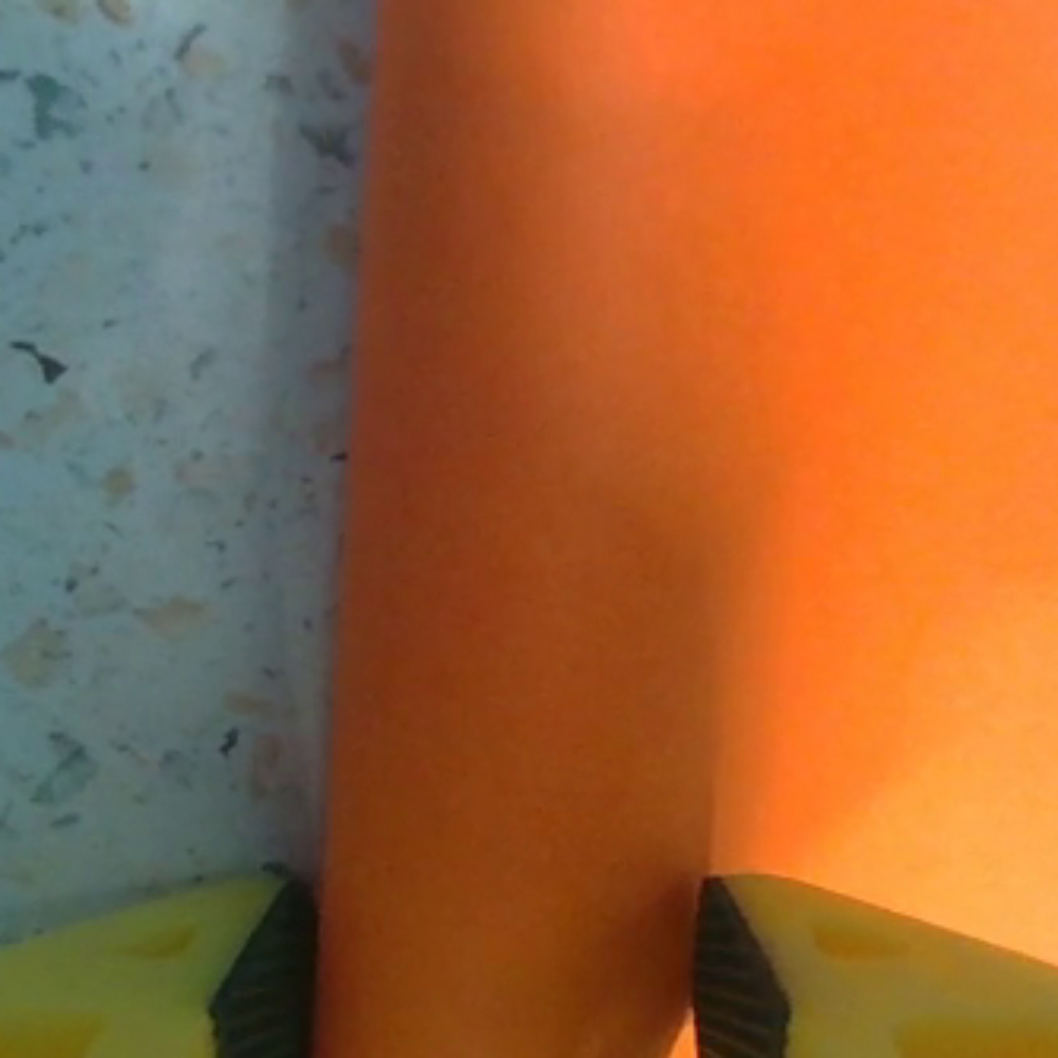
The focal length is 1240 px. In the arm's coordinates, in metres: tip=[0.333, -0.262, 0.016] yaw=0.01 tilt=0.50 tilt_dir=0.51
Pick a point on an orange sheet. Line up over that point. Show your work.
Orange sheet: at (841, 77)
Where the gripper would land: (501, 932)
Gap right in the picture ≈ 0.027 m
Gap up in the picture ≈ 0.063 m
Picture right, in the arm's axes = (cos(yaw), sin(yaw)) = (cos(0.01), sin(0.01)) = (1.000, 0.010)
Picture up, in the arm's axes = (-sin(yaw), cos(yaw)) = (-0.010, 1.000)
Move = gap right * picture right + gap up * picture up = 0.027 * (1.000, 0.010) + 0.063 * (-0.010, 1.000) = (0.026, 0.063) m
New position = tip + move = (0.333, -0.262) + (0.026, 0.063) = (0.359, -0.199) m
Distance to move = sqrt(0.026^2 + 0.063^2) = 0.068 m
Already lined up (within 0.02 m)? 0.068 >= 0.02, so no
